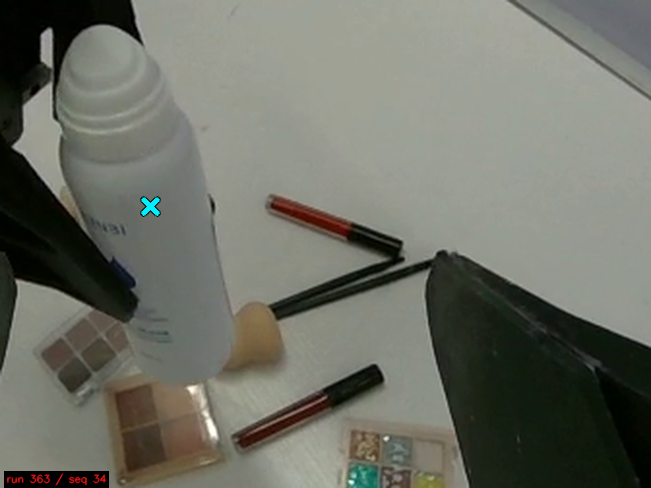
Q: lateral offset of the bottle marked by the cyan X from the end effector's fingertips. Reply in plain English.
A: 2.0 cm to the left to line up with the bottle marked by the cyan X.
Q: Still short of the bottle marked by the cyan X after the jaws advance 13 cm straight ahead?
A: nope
